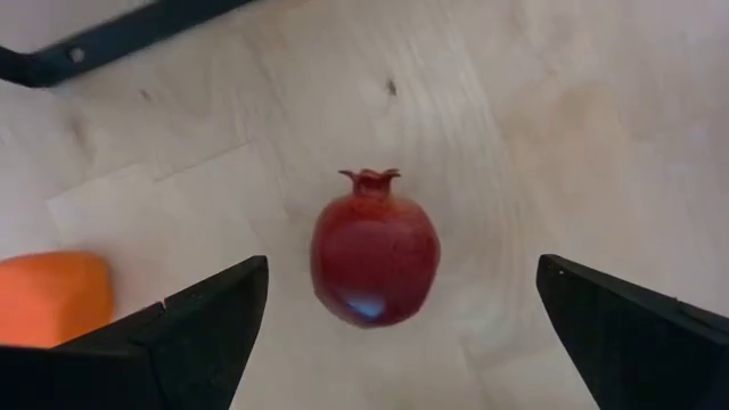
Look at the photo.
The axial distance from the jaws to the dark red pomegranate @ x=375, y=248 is 0.005 m.
